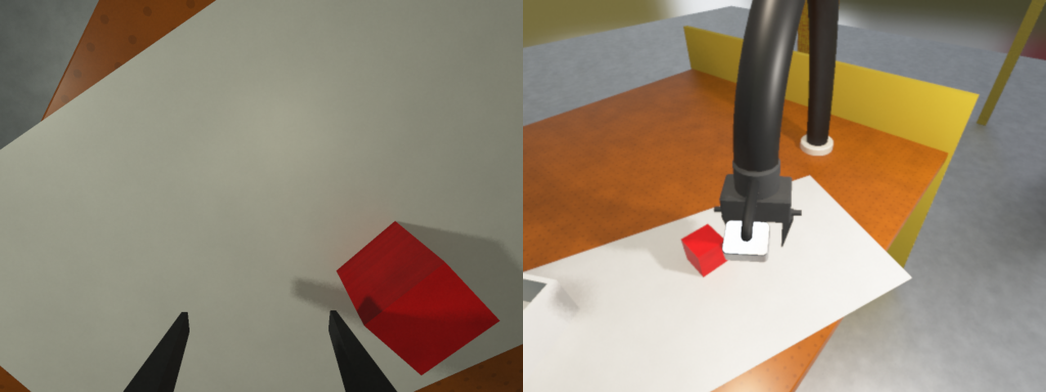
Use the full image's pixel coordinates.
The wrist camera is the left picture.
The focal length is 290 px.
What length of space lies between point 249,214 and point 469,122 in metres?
0.153

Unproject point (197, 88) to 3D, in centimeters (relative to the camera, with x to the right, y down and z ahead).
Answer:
(-3.8, -6.4, 17.1)

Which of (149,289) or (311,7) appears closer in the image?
(311,7)

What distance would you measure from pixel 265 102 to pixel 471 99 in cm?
12.8

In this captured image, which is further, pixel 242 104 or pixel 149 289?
pixel 149 289

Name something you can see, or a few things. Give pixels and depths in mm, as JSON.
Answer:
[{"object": "block", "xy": [413, 299], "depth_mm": 156}]

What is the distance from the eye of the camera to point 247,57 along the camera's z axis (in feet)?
0.547

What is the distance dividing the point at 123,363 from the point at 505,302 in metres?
0.309

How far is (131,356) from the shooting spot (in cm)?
23.1

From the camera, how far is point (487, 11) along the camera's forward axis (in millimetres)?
164

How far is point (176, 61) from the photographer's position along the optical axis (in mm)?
166

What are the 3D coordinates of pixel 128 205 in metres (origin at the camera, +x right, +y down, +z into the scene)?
(-0.089, 0.006, 0.192)

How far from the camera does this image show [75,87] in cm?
16.9

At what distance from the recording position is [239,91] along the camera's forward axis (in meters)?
0.172

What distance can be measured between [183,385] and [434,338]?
7.81 inches

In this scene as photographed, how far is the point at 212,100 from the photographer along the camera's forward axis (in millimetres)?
173

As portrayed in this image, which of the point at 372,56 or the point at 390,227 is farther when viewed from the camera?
the point at 390,227

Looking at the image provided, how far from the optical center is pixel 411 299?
15.6 cm
